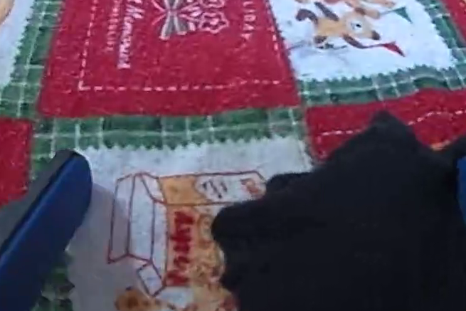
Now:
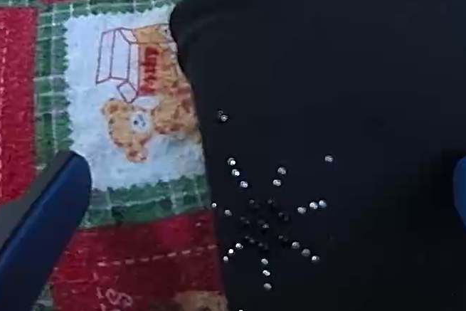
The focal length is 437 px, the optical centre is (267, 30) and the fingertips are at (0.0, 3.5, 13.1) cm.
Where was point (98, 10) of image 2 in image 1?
[113, 140]
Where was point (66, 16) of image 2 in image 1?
[70, 144]
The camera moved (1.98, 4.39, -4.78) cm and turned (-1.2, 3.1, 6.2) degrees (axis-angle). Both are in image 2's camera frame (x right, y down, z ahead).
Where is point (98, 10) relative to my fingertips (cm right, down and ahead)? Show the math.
Same point in image 1: (113, 140)
Lens distortion: large, but it mostly cancels out here
With the camera's turn undone = (113, 140) rotated by (1.2, -3.1, -6.2) degrees = (99, 150)
Parallax in y = 150 − 10 = 140 px
Pixels from centre = 150 − 30 = 120 px
Depth = (focal length × move down − pixels from centre × move ahead) ÷ parallax = (437 × 4.39 − 120 × (-4.78)) ÷ 140 = (1918.43 − (-573.6)) ÷ 140 = 2492.03 ÷ 140 = 17.8 cm
Right of the camera ≈ -7.3 cm
Down from the camera ≈ -0.9 cm
From the fingertips = (right, down, depth) − fingertips = (-7.3, -0.9, 17.8) − (0.0, 3.5, 13.1) = (-7.3, -4.4, 4.7) cm
Would closing now pinch that exact spot? no
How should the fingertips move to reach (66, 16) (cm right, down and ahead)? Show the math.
Same point in image 1: (70, 144)
Lens distortion: too large to triangulate
Estimated depth ≈ 16.4 cm
Right of the camera ≈ -8.2 cm
Down from the camera ≈ -0.6 cm
From the fingertips = (right, down, depth) − fingertips = (-8.2, -0.6, 16.4) − (0.0, 3.5, 13.1) = (-8.2, -4.1, 3.3) cm
Would closing now pinch that exact spot? no
